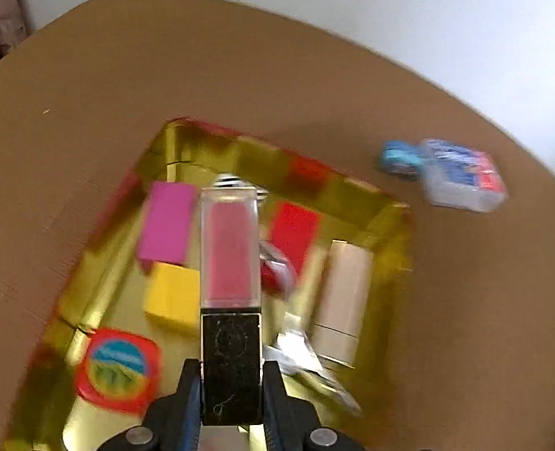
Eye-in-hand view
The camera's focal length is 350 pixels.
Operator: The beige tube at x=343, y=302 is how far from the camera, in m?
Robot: about 0.210 meters
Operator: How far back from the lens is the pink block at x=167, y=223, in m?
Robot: about 0.206 meters
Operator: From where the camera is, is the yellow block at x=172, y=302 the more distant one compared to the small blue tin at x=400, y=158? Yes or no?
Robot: no
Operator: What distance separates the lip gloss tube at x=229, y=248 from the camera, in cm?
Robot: about 11.3 centimeters
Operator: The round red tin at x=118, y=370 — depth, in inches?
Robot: about 6.2 inches
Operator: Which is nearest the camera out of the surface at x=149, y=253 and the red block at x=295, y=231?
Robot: the surface at x=149, y=253
